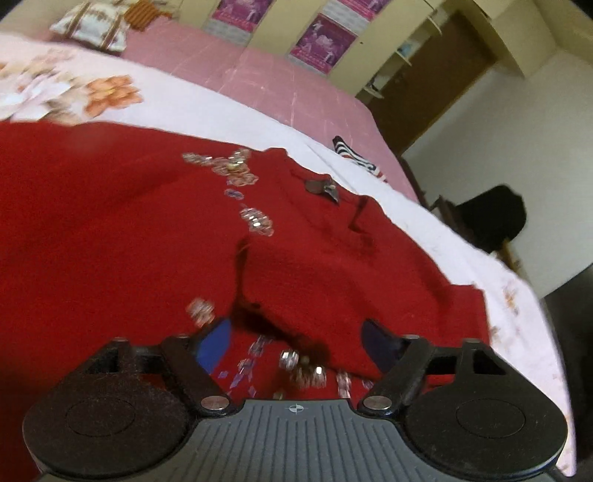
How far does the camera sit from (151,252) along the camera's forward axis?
14.4 centimetres

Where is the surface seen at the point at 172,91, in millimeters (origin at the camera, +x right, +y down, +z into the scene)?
(-140, -189, 251)

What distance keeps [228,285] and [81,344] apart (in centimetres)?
9.2

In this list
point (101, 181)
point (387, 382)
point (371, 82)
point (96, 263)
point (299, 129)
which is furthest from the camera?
point (371, 82)

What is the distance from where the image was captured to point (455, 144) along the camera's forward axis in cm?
258.1

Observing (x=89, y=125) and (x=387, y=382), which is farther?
(x=89, y=125)

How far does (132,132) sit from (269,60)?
1494 millimetres

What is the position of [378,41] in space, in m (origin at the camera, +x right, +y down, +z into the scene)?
(0.702, -1.830, 1.740)

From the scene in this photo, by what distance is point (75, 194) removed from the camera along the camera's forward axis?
128 mm

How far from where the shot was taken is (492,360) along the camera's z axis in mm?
71

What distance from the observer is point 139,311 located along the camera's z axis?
0.123m

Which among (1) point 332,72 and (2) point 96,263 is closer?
(2) point 96,263

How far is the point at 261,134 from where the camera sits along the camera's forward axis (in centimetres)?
29.4

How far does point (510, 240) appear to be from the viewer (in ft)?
5.984

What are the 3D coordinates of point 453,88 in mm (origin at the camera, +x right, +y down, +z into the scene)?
(1818, -1936, 2352)

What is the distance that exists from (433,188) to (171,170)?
10.389 ft

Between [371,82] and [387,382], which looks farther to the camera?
[371,82]

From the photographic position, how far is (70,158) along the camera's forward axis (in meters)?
0.134

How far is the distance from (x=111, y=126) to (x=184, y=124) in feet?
0.263

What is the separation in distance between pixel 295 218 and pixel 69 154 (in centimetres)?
18.9

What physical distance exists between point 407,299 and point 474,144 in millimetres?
3050

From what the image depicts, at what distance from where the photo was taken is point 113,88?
20.2 cm

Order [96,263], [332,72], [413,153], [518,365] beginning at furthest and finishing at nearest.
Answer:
[413,153]
[332,72]
[518,365]
[96,263]
